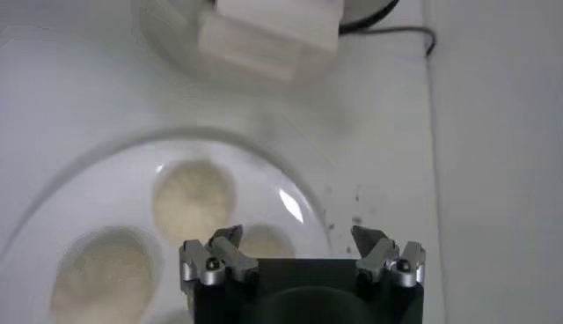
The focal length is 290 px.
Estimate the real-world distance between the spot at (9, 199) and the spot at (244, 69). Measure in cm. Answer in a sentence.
distance from the spot at (9, 199) to the spot at (244, 69) is roughly 26.0 cm
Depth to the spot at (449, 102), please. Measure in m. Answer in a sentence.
The distance between the lens and the spot at (449, 102) is 0.391 m.
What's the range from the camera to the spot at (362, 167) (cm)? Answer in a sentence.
The spot at (362, 167) sits 36.2 cm from the camera.
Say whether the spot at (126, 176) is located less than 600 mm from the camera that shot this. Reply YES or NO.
YES.
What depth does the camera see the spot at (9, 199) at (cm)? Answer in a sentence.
The distance from the camera to the spot at (9, 199) is 26.8 cm.
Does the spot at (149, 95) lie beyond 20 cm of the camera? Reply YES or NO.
YES.
